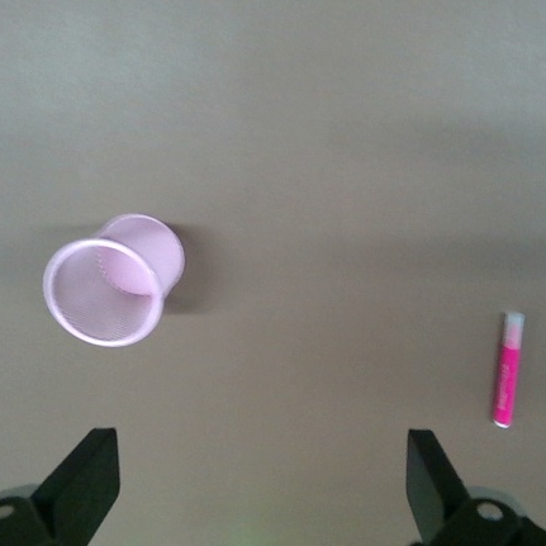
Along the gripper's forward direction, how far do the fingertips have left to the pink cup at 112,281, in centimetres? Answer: 31
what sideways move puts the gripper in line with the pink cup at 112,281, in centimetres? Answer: left by 16
